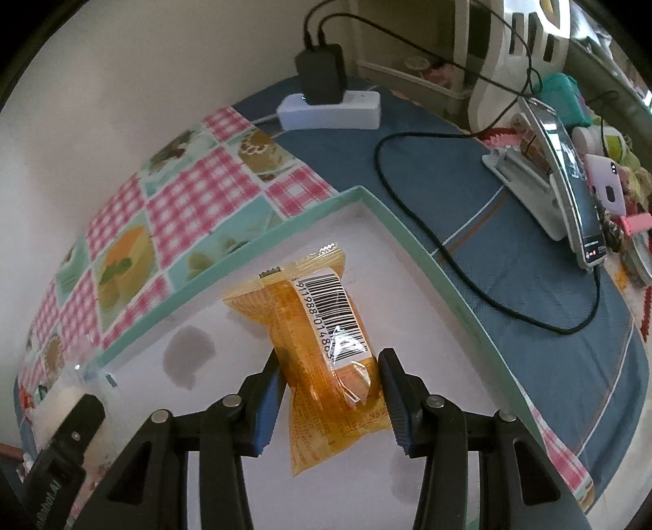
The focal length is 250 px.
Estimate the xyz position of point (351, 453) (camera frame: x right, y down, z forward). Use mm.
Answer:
(12, 98, 124)

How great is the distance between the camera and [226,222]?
203 millimetres

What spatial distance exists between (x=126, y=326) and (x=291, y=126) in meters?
0.28

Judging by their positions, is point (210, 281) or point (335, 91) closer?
point (210, 281)

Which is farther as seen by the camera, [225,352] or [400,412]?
[225,352]

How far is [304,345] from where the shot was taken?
10.0 cm

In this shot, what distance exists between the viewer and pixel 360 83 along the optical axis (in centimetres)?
27.8

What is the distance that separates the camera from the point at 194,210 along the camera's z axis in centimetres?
21.8

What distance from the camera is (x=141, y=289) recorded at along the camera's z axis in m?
0.20

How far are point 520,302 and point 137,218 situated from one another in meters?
0.40

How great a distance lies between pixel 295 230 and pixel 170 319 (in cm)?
11.7

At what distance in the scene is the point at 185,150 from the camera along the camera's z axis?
10.08 inches

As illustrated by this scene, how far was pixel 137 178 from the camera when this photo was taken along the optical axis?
25.2cm

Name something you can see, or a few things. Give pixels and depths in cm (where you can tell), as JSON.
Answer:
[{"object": "stand", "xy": [533, 192], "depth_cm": 16.4}, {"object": "black cable", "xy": [428, 228]}, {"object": "black charger", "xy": [326, 102], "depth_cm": 21.0}, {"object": "orange snack packet", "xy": [321, 338], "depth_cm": 10.2}]

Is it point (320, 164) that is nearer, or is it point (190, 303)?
point (190, 303)

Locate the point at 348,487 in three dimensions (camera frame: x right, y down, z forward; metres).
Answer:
(0.011, 0.120, 0.115)

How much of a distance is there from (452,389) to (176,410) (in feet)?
0.63

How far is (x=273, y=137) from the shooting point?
244 mm
